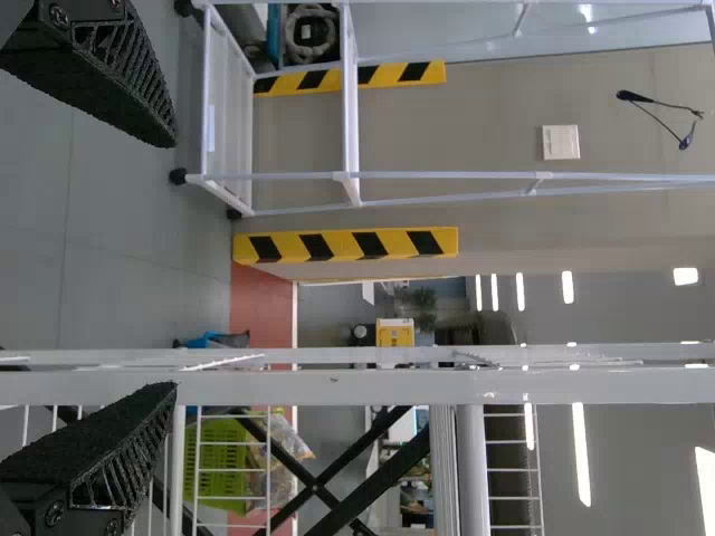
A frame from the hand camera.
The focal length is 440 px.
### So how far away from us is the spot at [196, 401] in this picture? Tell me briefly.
About 0.7 ft from the camera.

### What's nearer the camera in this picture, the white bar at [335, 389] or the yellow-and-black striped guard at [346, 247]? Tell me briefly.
The white bar is the nearer one.

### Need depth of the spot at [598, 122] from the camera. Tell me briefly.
It's about 4.9 ft away.

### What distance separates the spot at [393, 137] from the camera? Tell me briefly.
I'd estimate 5.2 ft.

